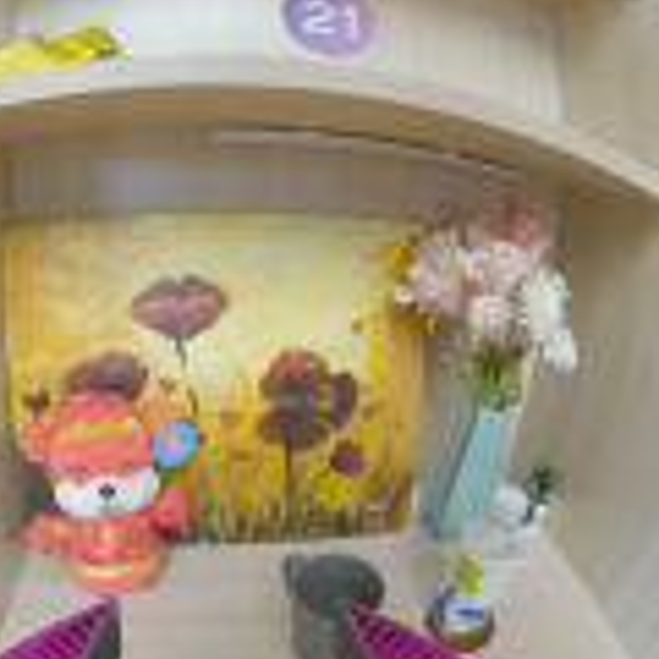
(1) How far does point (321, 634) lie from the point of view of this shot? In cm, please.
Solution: 35.5cm
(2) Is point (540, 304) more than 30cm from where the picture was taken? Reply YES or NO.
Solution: YES
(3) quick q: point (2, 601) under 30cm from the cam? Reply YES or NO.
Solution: NO
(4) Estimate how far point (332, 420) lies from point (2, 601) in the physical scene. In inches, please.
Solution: 17.6in
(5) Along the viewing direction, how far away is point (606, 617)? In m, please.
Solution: 0.470m
